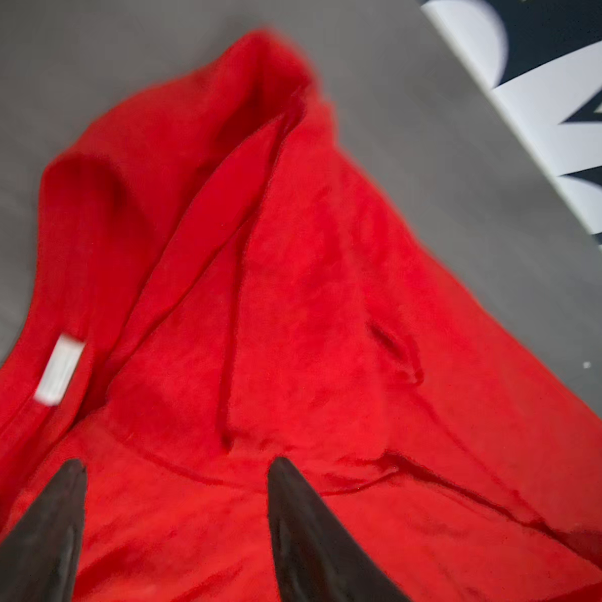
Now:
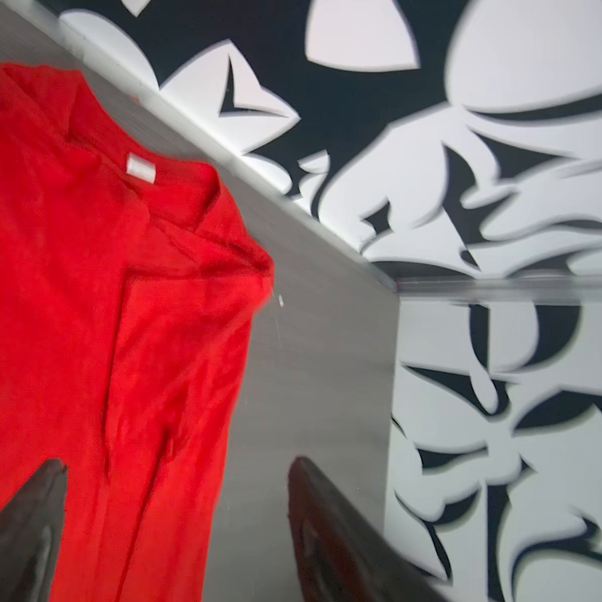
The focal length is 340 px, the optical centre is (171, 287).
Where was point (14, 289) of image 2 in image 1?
[368, 250]
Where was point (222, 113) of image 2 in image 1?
[570, 119]
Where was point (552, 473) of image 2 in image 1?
out of view
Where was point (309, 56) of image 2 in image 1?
out of view
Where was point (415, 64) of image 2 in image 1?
out of view
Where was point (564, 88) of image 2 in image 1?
out of view
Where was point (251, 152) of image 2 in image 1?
[578, 174]
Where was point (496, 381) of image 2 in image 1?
out of view
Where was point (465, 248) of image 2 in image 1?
out of view
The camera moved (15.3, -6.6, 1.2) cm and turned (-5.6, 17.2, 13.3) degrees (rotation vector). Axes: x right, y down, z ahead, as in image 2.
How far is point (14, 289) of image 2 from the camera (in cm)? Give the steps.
Match in image 1: (368, 250)
Lens distortion: small
Corrected for the turn = (368, 250) rotated by (5.6, -17.2, -13.3) degrees = (236, 192)
Shift in x = 236 - 14 = 222 px
Pixels from centre = 236 - 171 = 65 px
Depth = (focal length * move right - pixels from centre * move ahead) / shift = (340 * 15.3 - 65 * 1.2) / 222 = (5202 - 78) / 222 = 5124 / 222 = 23.1 cm
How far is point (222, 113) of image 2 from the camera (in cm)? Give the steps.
Match in image 1: (570, 119)
Lens distortion: small, but non-square pixels can throw off triangulation
Depth by eye ≈ 35.2 cm
